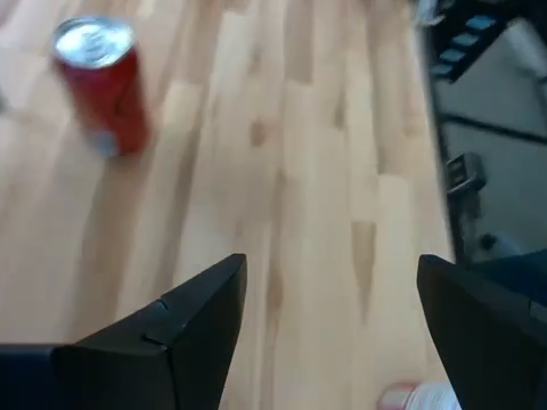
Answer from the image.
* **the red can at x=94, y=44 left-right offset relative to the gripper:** 6.7 inches to the left
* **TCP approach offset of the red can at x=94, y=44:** 8.2 inches
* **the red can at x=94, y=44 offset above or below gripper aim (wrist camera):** 3.1 inches up
